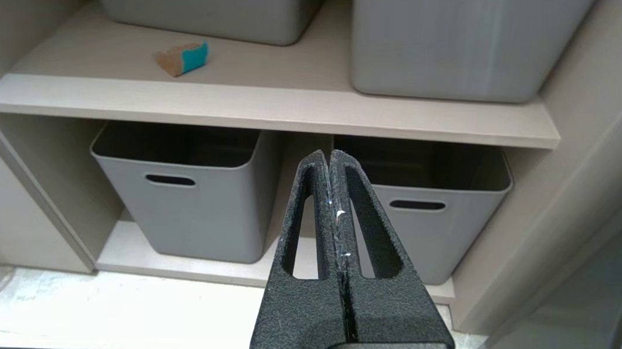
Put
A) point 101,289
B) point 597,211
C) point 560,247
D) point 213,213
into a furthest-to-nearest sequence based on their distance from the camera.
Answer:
point 101,289 → point 213,213 → point 560,247 → point 597,211

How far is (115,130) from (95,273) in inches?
13.92

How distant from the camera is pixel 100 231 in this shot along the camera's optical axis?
2.456 feet

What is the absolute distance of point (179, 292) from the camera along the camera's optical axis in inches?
29.85

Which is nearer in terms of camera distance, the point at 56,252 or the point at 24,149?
the point at 24,149

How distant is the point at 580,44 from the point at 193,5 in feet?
1.617

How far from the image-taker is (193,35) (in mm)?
581

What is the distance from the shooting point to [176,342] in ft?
2.279

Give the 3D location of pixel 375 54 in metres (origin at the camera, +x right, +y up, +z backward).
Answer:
(0.074, 0.138, -0.435)

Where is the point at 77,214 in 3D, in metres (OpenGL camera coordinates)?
(-0.432, -0.074, -0.671)

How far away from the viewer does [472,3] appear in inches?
14.92

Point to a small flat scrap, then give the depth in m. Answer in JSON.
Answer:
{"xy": [183, 58], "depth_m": 0.496}

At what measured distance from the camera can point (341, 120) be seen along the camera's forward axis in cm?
45.3

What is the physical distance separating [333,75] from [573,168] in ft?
1.012

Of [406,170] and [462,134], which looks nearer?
[462,134]

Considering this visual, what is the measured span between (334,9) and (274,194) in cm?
37.6

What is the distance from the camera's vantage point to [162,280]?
30.53 inches

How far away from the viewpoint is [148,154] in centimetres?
68.8
